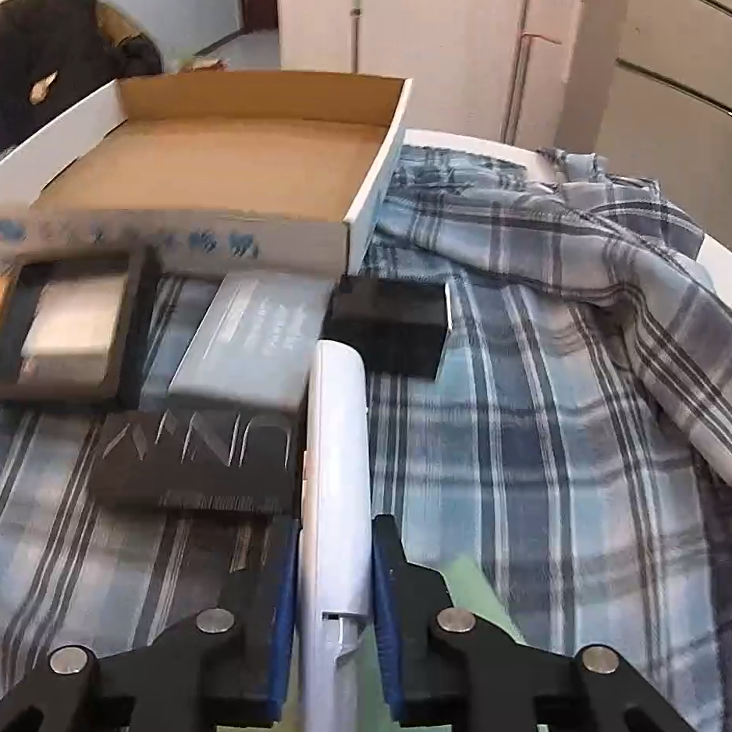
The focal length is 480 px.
The black framed case at pixel (69, 333) is fixed in place; which horizontal direction should the grey box at pixel (249, 342) be shifted to reach it? left
If you use the dark lettered box at pixel (194, 458) as a reference, is the small black box at pixel (391, 325) on the left or the right in the photo? right
Going by the photo, to move the dark lettered box at pixel (194, 458) to where the long white remote control is, would you go right or left? right
Would a finger opening of 2 centimeters be too small for the small black box at pixel (391, 325)? Yes or no? yes
Which direction on screen, down or up, brings the black framed case at pixel (69, 333) to the long white remote control? down
The long white remote control is fixed. To meet it, should the black framed case at pixel (69, 333) go farther from the camera or closer to the camera? Reply with one of those two words. closer
Relative to the photo, should the small black box at pixel (391, 325) be pushed down or up so it arrives at the dark lettered box at pixel (194, 458)? down
Would you say the long white remote control is closer to the viewer than the grey box at pixel (249, 342), or farther from the viewer? closer
